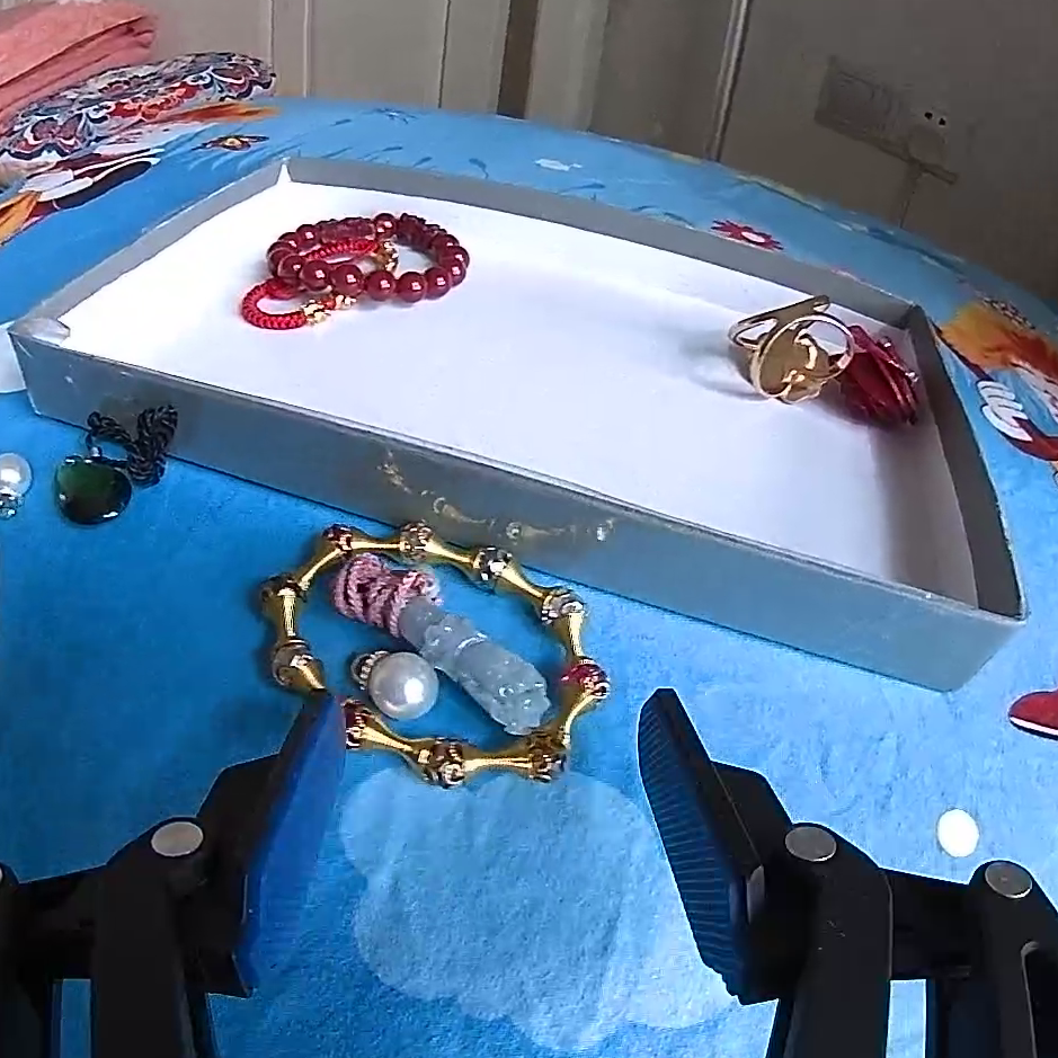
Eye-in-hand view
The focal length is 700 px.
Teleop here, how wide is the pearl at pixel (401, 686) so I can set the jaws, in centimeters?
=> 1.4
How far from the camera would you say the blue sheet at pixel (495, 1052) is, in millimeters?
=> 97
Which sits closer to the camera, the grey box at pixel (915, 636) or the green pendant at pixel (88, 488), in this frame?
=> grey box
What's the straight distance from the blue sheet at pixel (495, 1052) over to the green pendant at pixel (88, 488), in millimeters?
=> 170
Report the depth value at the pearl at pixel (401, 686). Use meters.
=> 0.136
